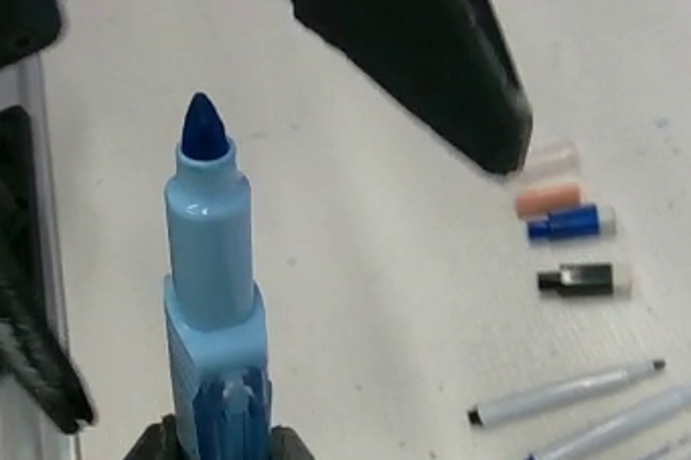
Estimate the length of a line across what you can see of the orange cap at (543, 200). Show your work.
Actual size ≈ 3.2 cm
Edges: (515, 207), (580, 191)
Size in the image = √((580 - 515)² + (207 - 191)²) = 67 px
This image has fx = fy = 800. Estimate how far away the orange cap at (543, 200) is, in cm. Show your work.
Depth = focal length × actual size / size in the image = 800 × 3.2 / 67 = 38.2 cm
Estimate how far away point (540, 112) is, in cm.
42.5
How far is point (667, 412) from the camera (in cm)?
34.1
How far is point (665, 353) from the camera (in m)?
0.353
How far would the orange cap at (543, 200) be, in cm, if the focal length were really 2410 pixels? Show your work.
Depth = focal length × actual size / size in the image = 2410 × 3.2 / 67 = 115.1 cm
